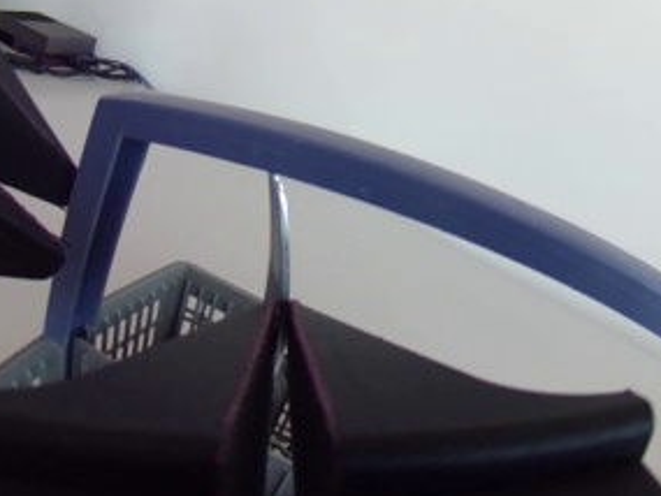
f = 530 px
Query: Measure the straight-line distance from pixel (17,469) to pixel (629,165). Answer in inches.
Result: About 26.6in, straight-line.
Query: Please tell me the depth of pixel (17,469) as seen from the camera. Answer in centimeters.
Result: That's 3.8cm.
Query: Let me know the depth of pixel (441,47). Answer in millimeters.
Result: Pixel (441,47) sits about 640mm away.
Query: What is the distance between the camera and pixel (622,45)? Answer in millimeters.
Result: Roughly 537mm from the viewpoint.
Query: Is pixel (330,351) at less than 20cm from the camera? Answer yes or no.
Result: Yes
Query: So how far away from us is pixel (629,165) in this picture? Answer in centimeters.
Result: Looks like 57.2cm.
